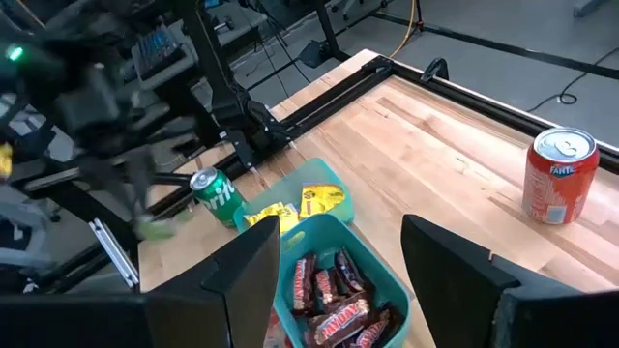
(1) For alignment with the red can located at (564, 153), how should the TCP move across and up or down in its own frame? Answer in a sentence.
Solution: It's 262mm to the right and 42mm down in the gripper's frame.
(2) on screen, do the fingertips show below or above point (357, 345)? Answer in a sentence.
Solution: In the photo, the fingertips are above point (357, 345).
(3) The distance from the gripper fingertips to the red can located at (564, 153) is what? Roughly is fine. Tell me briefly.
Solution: My estimate: 353mm.
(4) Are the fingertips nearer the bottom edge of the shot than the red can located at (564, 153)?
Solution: Yes.
